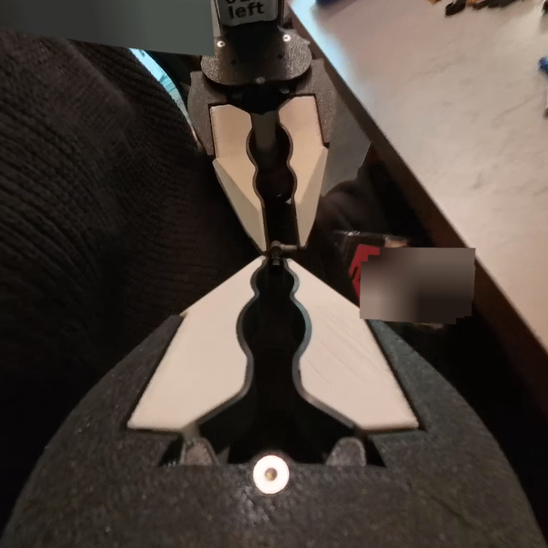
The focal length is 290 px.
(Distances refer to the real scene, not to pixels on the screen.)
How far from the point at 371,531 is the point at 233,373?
0.141 feet

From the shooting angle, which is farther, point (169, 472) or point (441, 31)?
point (441, 31)

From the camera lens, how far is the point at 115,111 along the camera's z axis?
0.19m

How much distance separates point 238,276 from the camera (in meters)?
0.12

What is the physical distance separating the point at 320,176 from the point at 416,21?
0.25 meters

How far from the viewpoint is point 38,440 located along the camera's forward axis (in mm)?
123

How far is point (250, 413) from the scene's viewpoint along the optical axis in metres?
0.07

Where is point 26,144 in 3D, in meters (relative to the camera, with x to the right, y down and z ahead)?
(-0.108, -0.056, 0.134)

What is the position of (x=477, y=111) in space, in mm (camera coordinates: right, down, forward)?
(117, -92, 172)

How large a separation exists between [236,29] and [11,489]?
282 mm

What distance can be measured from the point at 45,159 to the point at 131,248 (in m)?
0.06

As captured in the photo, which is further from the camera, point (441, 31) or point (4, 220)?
point (441, 31)

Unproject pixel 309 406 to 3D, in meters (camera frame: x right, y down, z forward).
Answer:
(0.009, 0.032, 0.069)

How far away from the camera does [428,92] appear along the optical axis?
0.683 ft

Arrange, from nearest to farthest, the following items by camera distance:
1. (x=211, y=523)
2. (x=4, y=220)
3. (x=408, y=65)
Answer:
(x=211, y=523), (x=4, y=220), (x=408, y=65)

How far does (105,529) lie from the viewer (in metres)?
0.04

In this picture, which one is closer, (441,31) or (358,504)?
(358,504)

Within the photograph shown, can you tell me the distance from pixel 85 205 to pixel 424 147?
0.19 metres

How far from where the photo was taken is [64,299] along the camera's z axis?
0.445 ft

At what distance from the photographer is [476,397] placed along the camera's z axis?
181 mm

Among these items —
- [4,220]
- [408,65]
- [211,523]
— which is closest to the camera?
[211,523]

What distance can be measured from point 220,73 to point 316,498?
0.23 metres

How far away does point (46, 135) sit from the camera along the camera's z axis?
0.468 feet
